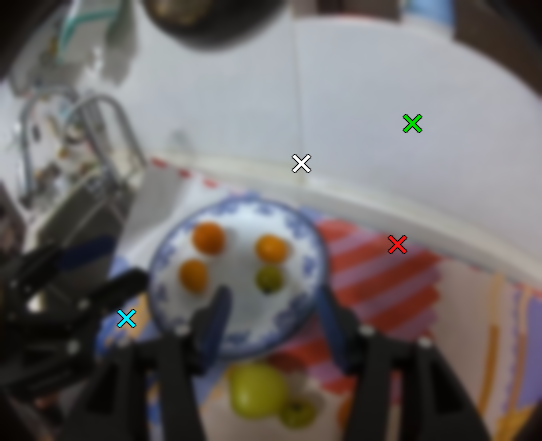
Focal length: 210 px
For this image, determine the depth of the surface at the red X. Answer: 0.224 meters
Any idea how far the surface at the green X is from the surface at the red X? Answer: 0.142 meters
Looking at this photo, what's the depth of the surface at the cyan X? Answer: 0.201 meters
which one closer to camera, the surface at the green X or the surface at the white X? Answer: the surface at the green X
